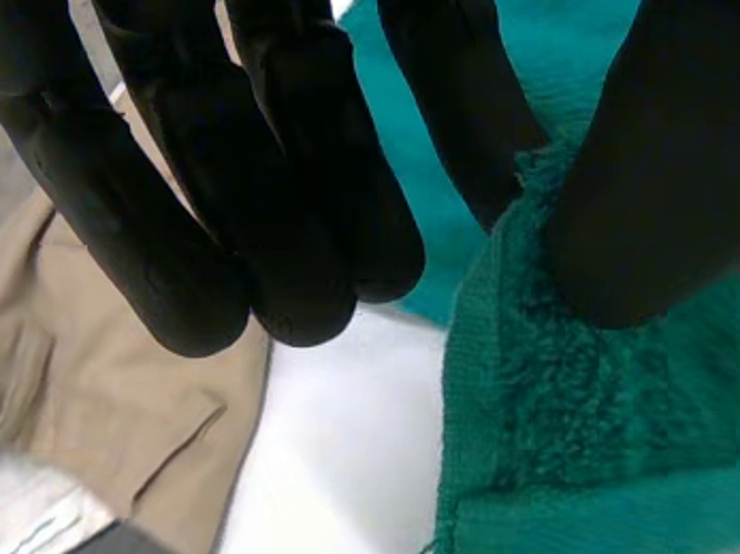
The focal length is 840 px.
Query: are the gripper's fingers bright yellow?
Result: no, they're black
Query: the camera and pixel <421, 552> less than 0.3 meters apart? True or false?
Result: true
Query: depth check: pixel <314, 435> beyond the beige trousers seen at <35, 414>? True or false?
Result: false
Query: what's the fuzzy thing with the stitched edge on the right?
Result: a green towel or cloth
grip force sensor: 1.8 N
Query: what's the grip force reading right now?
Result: 1.8 N
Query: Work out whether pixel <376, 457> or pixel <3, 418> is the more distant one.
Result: pixel <3, 418>
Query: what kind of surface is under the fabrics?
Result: a plain white surface
